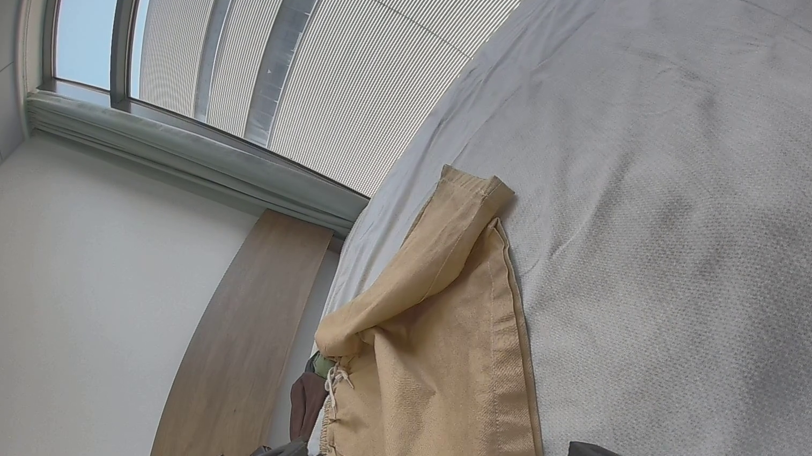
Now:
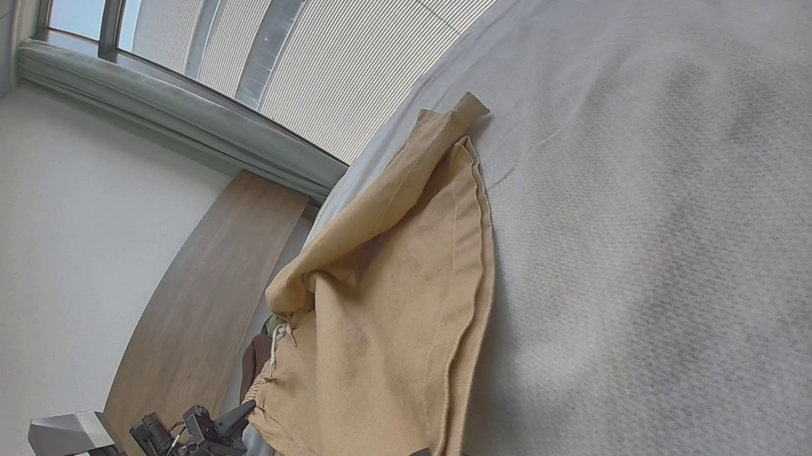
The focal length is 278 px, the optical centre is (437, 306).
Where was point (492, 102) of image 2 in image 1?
[514, 179]
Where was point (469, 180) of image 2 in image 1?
[501, 263]
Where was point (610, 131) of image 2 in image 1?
[616, 245]
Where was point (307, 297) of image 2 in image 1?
[360, 346]
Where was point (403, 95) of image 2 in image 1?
[413, 127]
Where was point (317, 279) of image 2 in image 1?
[375, 335]
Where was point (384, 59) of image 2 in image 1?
[392, 94]
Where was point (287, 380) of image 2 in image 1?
[350, 420]
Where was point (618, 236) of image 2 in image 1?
[618, 340]
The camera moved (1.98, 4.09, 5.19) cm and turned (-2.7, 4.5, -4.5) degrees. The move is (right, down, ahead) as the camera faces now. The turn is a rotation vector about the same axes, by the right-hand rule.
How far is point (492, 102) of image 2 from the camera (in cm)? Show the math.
In image 1: (514, 179)
Lens distortion: too large to triangulate
Depth ≈ 20.3 cm
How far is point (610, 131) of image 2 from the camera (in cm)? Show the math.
In image 1: (616, 245)
Lens distortion: too large to triangulate
Depth ≈ 9.4 cm
